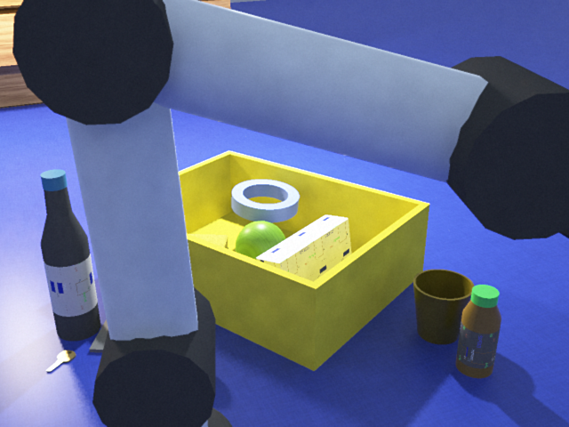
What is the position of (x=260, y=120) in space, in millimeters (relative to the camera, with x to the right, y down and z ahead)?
(-17, -66, 453)

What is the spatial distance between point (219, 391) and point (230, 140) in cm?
93.4

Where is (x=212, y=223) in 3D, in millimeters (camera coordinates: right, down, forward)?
(-133, 19, 1170)

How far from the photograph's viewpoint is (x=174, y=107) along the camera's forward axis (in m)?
0.46

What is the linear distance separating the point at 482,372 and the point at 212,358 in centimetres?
37.4

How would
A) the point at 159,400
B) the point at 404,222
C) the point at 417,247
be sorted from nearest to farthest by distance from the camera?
1. the point at 159,400
2. the point at 404,222
3. the point at 417,247

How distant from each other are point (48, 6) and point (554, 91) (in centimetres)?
32.6

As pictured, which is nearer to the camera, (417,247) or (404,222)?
(404,222)

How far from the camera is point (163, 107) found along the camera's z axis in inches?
18.87

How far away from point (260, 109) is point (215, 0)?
1.57 metres

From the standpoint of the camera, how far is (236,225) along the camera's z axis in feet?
3.82

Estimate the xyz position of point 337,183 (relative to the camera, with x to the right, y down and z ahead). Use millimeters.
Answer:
(86, -48, 1042)

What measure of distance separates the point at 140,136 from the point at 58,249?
1.264ft

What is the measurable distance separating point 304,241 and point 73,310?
332 millimetres

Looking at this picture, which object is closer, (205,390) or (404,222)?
(205,390)

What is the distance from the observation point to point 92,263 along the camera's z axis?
1.04m

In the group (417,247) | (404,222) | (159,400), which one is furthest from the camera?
(417,247)

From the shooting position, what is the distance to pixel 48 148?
1567 millimetres

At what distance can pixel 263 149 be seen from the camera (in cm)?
154.4

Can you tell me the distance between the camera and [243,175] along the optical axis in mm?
1166

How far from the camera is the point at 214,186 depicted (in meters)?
1.16

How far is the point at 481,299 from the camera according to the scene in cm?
75.1
